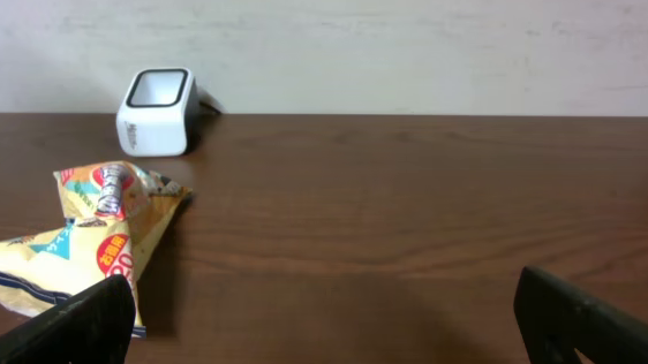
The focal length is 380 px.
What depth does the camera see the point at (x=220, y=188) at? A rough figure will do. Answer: 433 mm.
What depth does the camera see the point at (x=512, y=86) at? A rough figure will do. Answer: 586 mm.
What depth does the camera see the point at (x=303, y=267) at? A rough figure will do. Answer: 327 mm.
